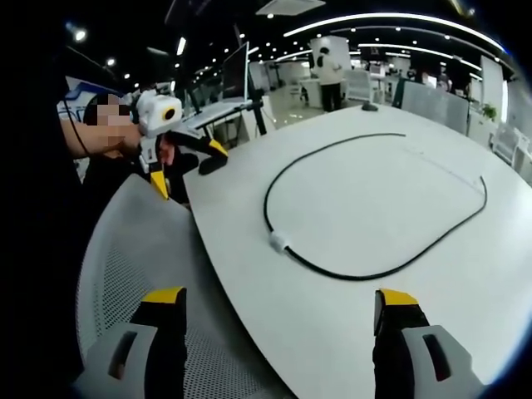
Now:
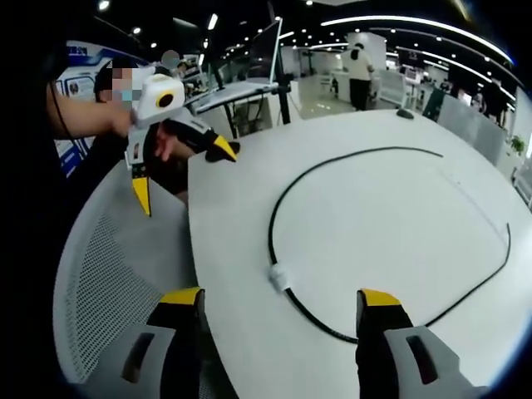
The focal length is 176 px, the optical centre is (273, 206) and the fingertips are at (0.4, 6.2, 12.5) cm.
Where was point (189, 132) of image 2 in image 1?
[187, 139]
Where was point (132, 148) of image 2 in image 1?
[146, 152]
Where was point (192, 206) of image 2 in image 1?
[195, 208]
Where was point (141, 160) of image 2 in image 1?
[155, 159]
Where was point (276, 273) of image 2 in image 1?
[274, 237]
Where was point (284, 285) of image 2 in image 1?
[283, 245]
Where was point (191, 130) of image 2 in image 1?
[189, 137]
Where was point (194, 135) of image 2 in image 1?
[191, 141]
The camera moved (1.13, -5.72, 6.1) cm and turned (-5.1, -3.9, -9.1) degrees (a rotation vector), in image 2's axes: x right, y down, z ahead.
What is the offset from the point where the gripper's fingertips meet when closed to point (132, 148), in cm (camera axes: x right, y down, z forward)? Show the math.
Same point in image 1: (146, 152)
Lens distortion: too large to triangulate
Estimated depth ~ 16.0 cm
Right of the camera ~ -17.9 cm
Down from the camera ~ -7.4 cm
Offset = (right, down, depth) - fingertips = (-17.9, -7.4, 16.0) - (0.4, 6.2, 12.5) = (-18.3, -13.6, 3.5) cm
Would closing now pinch that exact spot? no
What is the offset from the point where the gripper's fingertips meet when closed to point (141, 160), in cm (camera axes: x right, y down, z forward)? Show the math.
Same point in image 1: (155, 159)
Lens distortion: too large to triangulate
Estimated depth ~ 16.5 cm
Right of the camera ~ -16.2 cm
Down from the camera ~ -5.7 cm
Offset = (right, down, depth) - fingertips = (-16.2, -5.7, 16.5) - (0.4, 6.2, 12.5) = (-16.6, -11.9, 4.0) cm
Would closing now pinch that exact spot? no
